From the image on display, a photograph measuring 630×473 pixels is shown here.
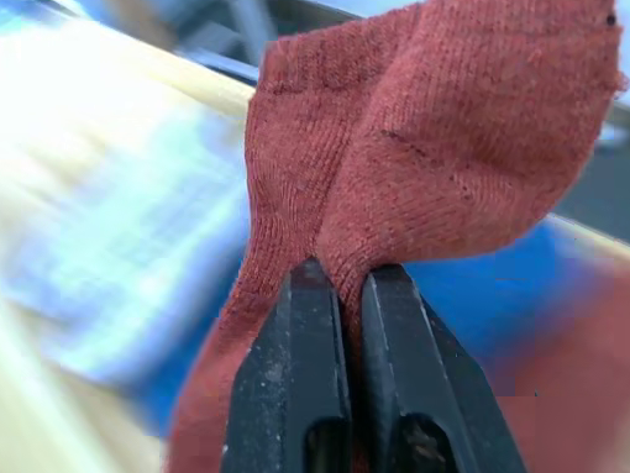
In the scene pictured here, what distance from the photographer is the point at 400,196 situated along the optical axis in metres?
0.09

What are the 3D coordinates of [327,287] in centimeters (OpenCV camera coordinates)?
(0.2, 0.8, 8.0)

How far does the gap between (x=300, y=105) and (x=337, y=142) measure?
1.6cm

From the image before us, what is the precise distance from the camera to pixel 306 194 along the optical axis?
0.11 metres

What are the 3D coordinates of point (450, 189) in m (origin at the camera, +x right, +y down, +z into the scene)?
(0.024, -0.008, 0.087)

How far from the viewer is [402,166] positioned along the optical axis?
88mm

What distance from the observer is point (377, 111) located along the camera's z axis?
9.3 cm

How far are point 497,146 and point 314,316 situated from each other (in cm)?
4.5

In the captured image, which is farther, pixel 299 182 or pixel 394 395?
pixel 299 182

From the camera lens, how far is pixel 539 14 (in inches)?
3.05

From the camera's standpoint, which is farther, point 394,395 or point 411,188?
point 411,188

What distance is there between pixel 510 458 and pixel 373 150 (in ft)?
0.18

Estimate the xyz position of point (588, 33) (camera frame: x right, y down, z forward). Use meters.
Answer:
(0.043, -0.032, 0.075)

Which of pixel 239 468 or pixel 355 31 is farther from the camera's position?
pixel 355 31

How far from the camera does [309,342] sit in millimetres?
69

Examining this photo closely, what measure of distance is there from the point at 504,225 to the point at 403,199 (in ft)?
0.07

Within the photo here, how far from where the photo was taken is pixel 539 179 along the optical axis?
90 mm

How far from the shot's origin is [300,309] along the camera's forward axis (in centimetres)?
7.4

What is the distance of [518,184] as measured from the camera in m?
0.09

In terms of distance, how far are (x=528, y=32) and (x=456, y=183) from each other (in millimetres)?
27
